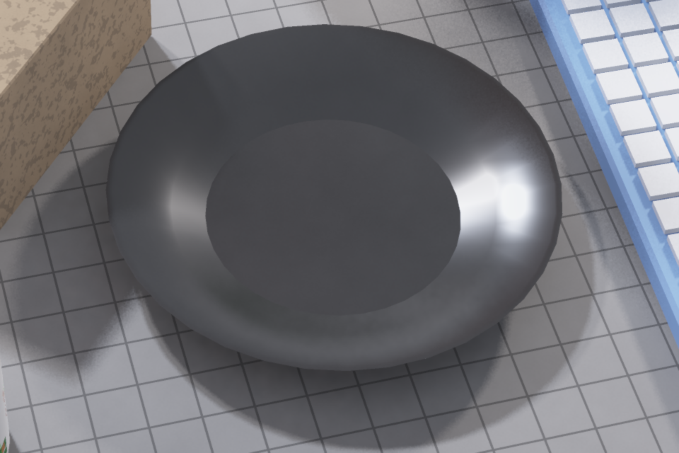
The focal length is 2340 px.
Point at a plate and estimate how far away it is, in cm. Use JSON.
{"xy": [334, 197], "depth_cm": 100.2}
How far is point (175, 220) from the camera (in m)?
0.983
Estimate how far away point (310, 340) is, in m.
0.942
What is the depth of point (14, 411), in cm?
92.9
